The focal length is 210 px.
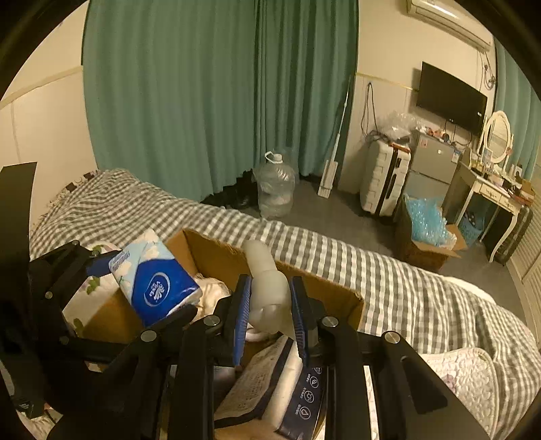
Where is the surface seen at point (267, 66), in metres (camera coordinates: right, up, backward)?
(-0.021, 1.490, -1.519)

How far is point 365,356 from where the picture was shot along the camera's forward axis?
62 mm

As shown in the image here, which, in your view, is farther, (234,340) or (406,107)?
(406,107)

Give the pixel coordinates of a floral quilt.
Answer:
(467, 376)

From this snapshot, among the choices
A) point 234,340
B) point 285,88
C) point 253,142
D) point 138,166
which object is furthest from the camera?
point 253,142

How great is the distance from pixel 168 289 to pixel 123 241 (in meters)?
0.299

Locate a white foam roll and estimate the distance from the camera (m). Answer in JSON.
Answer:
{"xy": [267, 288], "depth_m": 0.110}

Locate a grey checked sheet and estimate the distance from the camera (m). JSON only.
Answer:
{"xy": [355, 257], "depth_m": 0.333}

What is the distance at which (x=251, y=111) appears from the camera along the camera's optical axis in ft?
5.786

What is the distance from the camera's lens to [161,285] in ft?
0.425

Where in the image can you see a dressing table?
(491,186)

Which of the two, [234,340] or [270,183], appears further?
[270,183]

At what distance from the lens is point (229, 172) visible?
1751 mm

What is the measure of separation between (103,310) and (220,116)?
1563 millimetres

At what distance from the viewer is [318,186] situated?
2000 millimetres

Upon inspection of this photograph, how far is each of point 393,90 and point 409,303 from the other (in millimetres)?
1791

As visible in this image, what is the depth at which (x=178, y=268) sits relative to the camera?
141 mm

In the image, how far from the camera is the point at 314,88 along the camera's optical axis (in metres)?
1.540

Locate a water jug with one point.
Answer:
(276, 186)

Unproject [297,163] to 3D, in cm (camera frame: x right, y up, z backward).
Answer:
(27.4, 63.8, -203.0)

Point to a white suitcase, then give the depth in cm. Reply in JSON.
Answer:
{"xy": [382, 179], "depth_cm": 136.4}

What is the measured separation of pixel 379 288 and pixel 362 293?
3.4 centimetres

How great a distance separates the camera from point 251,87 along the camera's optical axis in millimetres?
1608
